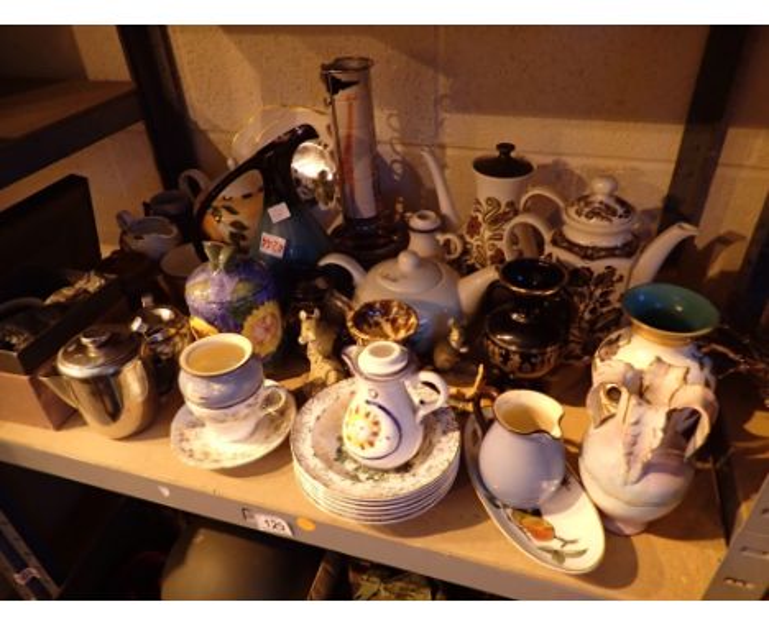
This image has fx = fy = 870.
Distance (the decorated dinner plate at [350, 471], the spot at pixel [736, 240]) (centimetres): 60.6
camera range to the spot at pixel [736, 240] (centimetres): 115.7
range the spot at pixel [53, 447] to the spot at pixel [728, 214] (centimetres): 90.9
